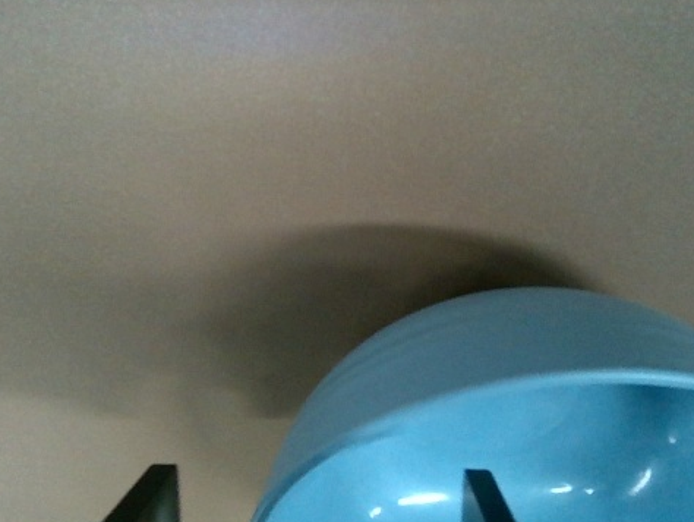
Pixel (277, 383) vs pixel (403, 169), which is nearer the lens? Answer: pixel (403, 169)
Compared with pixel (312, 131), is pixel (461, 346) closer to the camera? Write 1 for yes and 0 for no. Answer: 1
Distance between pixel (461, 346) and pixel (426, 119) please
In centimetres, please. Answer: 5
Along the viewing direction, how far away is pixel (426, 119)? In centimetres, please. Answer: 13
